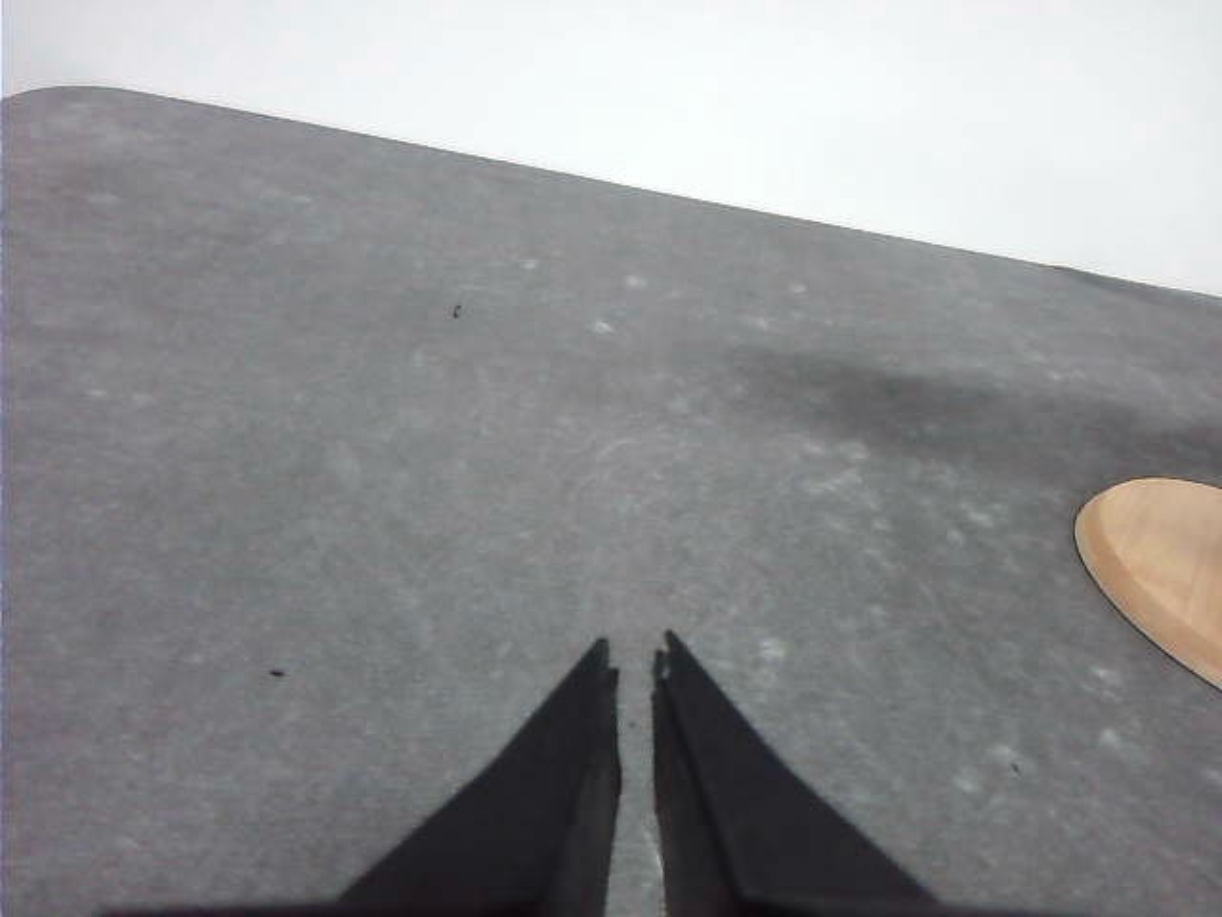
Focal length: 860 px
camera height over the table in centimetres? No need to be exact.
20

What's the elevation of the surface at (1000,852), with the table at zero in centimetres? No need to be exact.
0

